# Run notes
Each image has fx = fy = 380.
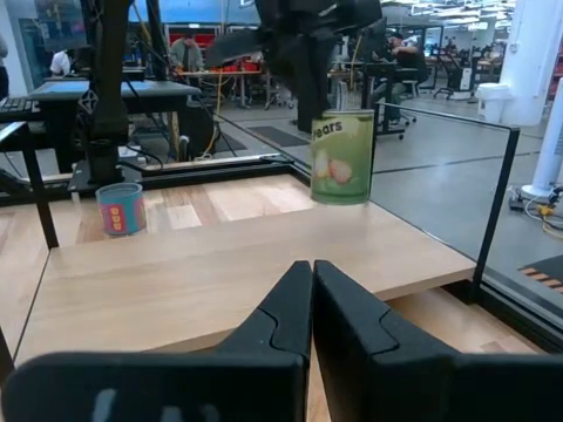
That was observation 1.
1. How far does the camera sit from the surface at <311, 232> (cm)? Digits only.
44.0
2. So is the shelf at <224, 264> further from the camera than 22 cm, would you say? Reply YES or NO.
YES
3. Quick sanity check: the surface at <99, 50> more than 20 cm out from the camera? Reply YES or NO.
YES
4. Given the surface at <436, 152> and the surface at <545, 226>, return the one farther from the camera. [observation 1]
surface at <436, 152>
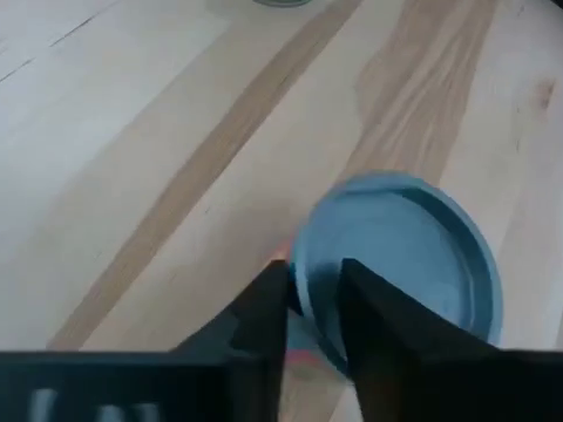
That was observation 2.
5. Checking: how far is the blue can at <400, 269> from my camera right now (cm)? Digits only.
11.2
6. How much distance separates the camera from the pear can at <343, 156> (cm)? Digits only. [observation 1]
42.5
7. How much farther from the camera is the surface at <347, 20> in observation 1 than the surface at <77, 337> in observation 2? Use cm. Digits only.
26.1
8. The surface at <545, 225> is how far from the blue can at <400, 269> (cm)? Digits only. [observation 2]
13.2
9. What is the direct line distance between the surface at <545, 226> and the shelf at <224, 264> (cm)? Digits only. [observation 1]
311.2
